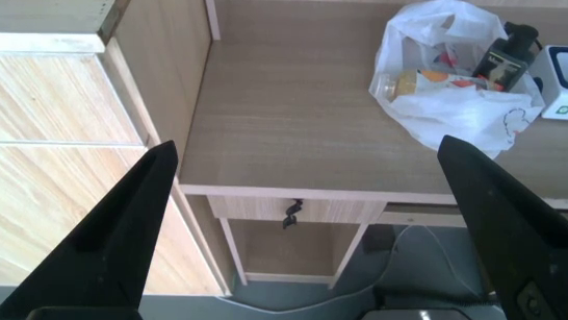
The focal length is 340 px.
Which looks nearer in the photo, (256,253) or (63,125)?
(63,125)

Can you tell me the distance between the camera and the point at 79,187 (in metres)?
0.483

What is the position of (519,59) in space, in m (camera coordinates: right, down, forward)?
(0.344, -0.146, 0.520)

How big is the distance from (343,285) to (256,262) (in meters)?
0.294

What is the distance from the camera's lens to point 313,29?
70.4 centimetres

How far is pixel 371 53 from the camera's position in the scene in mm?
669

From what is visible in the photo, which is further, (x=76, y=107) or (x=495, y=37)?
(x=495, y=37)

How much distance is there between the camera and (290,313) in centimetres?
104.7

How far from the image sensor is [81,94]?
1.076 feet

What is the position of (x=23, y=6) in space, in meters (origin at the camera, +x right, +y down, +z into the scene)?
(-0.227, -0.133, 0.295)

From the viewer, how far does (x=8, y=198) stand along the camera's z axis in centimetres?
52.3

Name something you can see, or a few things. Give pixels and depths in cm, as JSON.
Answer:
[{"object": "bag", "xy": [441, 106], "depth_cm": 47.0}]

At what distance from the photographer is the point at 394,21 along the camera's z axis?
1.947 feet

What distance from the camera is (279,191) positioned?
0.497m

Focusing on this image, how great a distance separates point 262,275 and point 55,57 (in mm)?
867

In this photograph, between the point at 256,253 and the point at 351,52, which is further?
the point at 256,253

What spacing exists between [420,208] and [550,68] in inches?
12.04

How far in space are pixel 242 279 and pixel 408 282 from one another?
1.723ft
